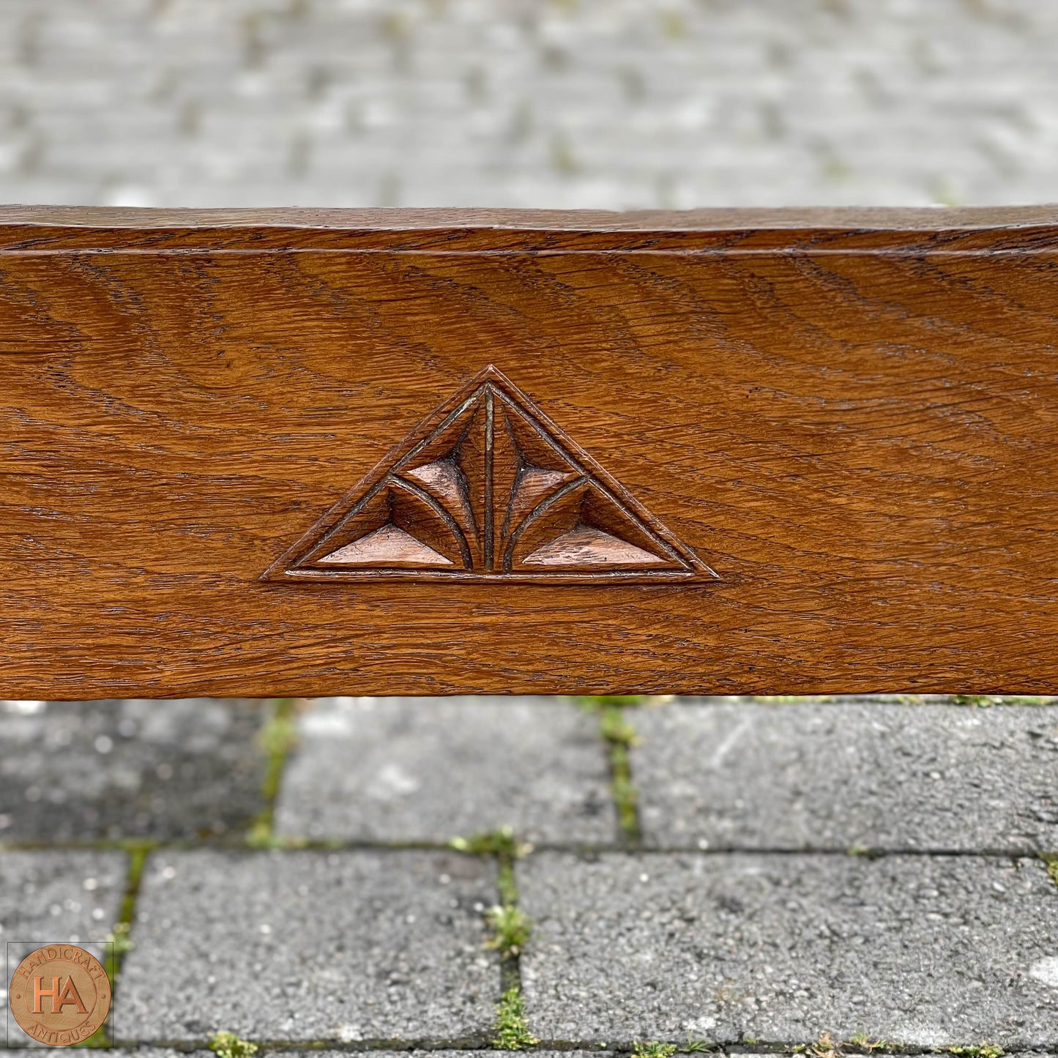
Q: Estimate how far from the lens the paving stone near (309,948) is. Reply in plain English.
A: Approximately 31.2 inches.
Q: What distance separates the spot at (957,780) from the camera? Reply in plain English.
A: I'd estimate 32.4 inches.
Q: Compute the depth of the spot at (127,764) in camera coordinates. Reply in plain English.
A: I'd estimate 37.3 inches.
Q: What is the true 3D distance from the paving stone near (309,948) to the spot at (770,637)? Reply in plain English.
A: Approximately 8.8 inches.
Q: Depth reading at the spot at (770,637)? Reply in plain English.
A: Maybe 27.0 inches.
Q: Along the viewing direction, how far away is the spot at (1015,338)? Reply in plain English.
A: Roughly 25.3 inches from the viewpoint.
